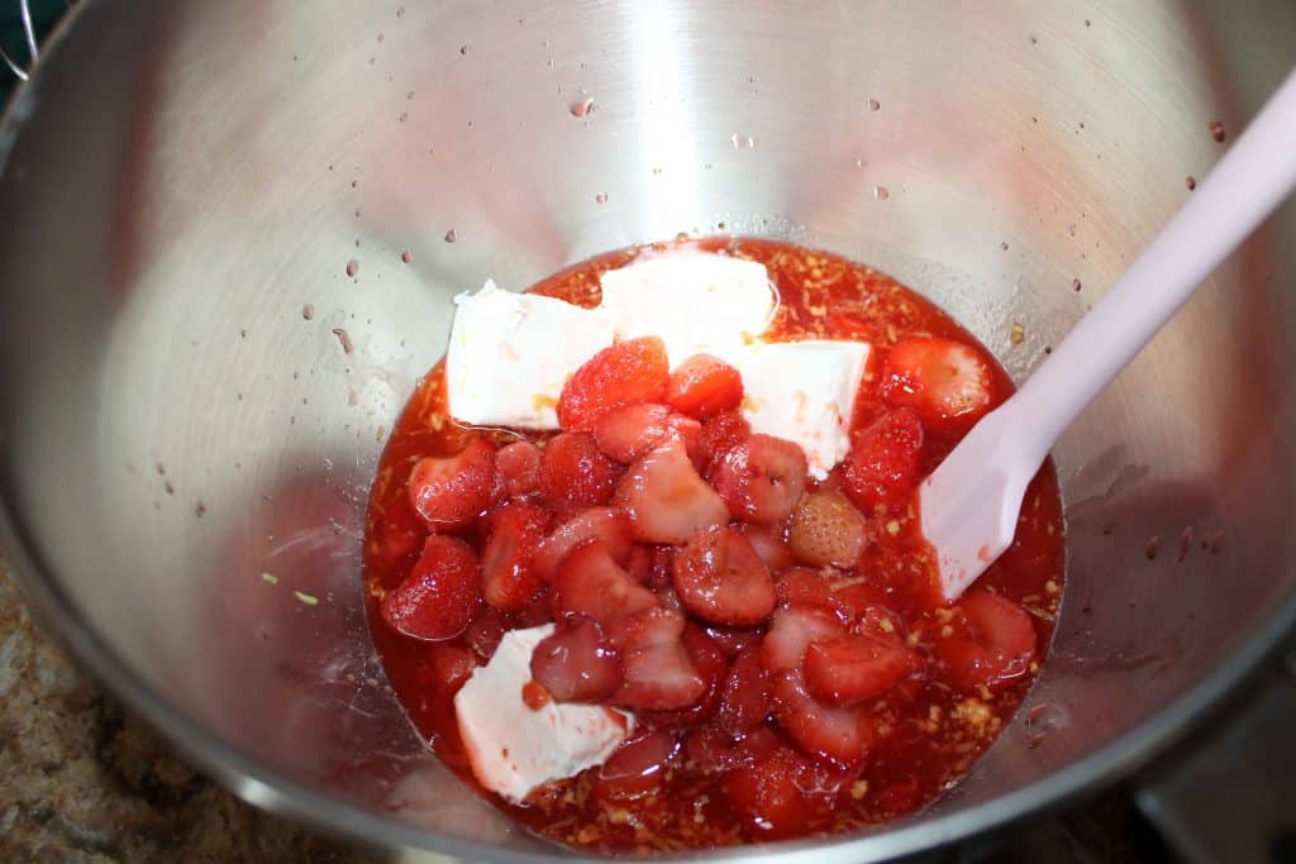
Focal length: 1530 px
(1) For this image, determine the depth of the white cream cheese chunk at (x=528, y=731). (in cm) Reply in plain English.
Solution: Relative to the camera, the white cream cheese chunk at (x=528, y=731) sits at a depth of 40.7 centimeters.
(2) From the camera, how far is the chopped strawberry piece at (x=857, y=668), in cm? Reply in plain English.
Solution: The chopped strawberry piece at (x=857, y=668) appears at a camera distance of 40.1 centimeters.
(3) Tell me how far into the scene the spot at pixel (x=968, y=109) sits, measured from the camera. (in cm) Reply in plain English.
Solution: Along the camera's viewing axis, the spot at pixel (x=968, y=109) is 48.4 centimeters out.
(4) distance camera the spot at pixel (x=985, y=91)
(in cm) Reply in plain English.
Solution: From the lens, the spot at pixel (x=985, y=91) is about 47.7 centimeters away.
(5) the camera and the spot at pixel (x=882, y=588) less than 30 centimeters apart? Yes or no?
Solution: No
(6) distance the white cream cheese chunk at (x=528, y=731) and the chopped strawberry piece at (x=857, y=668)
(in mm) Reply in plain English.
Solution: A straight line from the white cream cheese chunk at (x=528, y=731) to the chopped strawberry piece at (x=857, y=668) would be 89 millimeters long.
